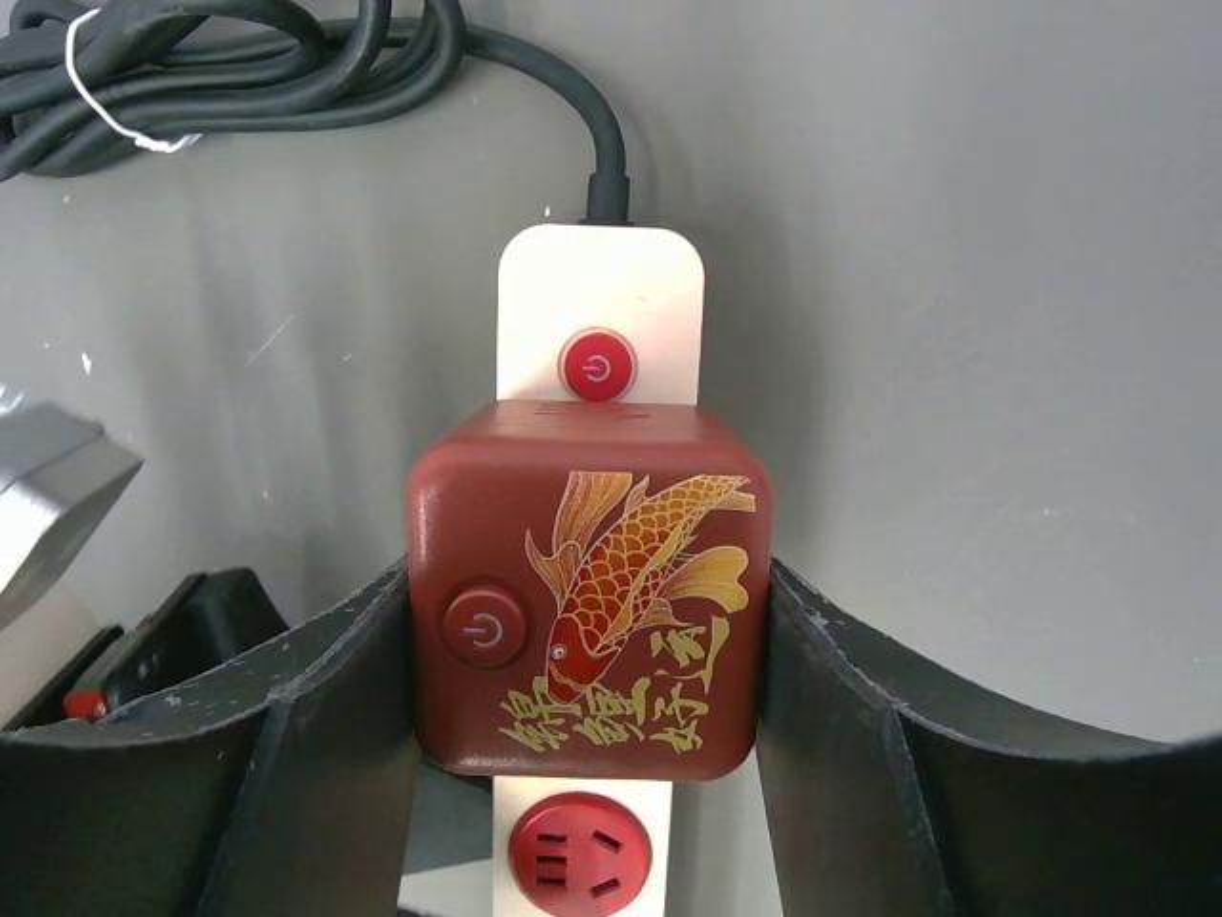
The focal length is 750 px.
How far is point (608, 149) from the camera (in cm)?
18.4
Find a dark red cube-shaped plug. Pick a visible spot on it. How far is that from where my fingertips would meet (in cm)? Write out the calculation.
Where the fingertips would meet: pixel (592, 566), depth ≈ 14.9 cm
Dark red cube-shaped plug: pixel (592, 539), depth ≈ 11.1 cm
Forward = object depth - fingertip depth = 11.1 - 14.9 = -3.8 cm
Right of the fingertips ≈ 0.1 cm
Down from the fingertips ≈ -0.9 cm
Straight-line distance = √(forward² + right² + down²) = √((-3.8)² + 0.1² + (-0.9)²) = 3.9 cm
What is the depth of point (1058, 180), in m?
0.168
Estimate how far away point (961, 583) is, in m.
0.189
